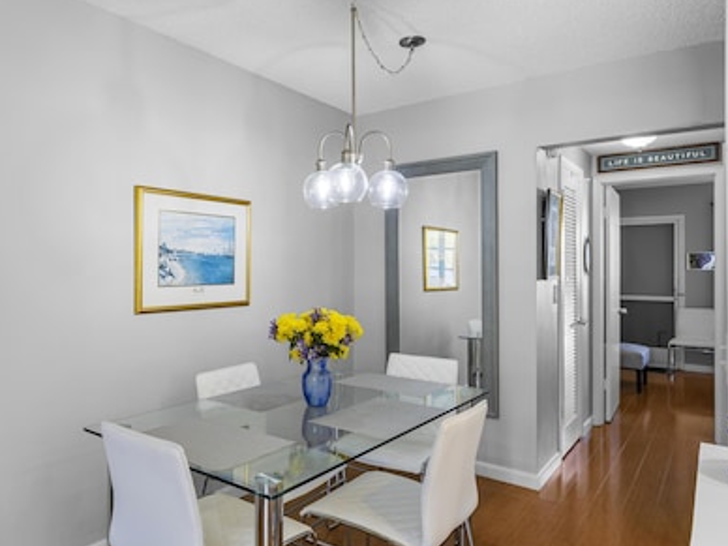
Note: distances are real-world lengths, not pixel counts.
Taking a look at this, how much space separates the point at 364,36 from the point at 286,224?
128 cm

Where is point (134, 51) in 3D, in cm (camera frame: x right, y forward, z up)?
(-116, 264, 111)

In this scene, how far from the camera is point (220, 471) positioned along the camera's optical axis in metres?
1.60

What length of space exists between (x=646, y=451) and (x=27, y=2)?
4947mm

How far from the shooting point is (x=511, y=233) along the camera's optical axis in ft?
12.0

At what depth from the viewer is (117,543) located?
171 cm

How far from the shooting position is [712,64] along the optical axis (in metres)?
3.15

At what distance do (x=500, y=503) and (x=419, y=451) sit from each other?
0.90 meters

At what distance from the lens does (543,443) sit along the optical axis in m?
3.64

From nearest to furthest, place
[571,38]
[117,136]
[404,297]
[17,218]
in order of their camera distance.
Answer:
1. [17,218]
2. [117,136]
3. [571,38]
4. [404,297]

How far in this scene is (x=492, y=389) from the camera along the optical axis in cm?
367

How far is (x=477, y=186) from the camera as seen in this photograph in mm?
3782

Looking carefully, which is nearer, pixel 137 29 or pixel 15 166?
pixel 15 166

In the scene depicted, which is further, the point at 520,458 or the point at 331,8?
the point at 520,458

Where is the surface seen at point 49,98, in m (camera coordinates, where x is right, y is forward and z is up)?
(-1.39, 2.28, 0.77)

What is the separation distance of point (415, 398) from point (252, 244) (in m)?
1.46

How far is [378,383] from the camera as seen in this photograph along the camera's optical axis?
2.87 m

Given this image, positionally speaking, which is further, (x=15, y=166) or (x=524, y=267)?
(x=524, y=267)

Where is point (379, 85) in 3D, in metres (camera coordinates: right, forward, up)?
(0.09, 3.66, 1.24)

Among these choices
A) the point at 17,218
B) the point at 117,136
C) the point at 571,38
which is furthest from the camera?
the point at 571,38

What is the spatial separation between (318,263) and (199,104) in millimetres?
1411

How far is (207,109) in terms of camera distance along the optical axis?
120 inches

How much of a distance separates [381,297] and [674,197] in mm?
5694
